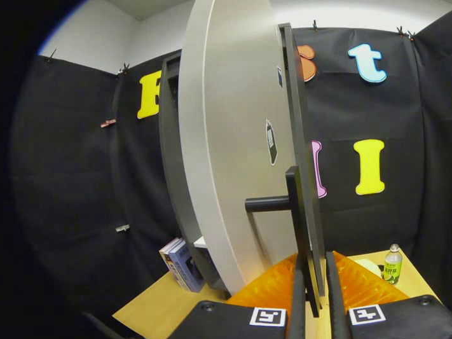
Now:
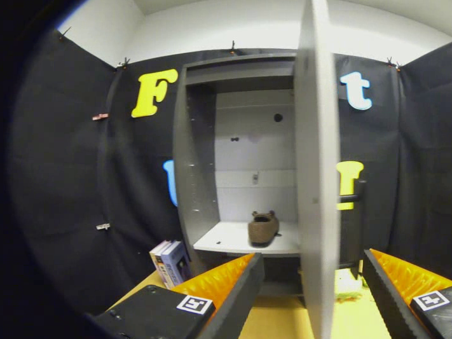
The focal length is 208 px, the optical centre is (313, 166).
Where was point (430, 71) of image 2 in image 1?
[444, 36]
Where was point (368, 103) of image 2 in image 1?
[382, 75]
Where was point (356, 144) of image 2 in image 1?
[374, 121]
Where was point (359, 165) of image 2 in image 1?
[379, 143]
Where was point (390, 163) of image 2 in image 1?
[415, 140]
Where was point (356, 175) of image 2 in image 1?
[378, 154]
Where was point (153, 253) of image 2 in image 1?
[162, 252]
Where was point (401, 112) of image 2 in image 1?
[421, 83]
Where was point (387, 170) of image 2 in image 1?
[412, 147]
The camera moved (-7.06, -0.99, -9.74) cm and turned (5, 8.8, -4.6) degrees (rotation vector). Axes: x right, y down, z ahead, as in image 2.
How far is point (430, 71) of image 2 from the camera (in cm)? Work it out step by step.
Same point in image 1: (444, 36)
Lens distortion: too large to triangulate
Depth by eye ≈ 91.0 cm
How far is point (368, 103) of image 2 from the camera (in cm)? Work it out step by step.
Same point in image 1: (382, 75)
Lens distortion: too large to triangulate
Depth by eye ≈ 112.0 cm
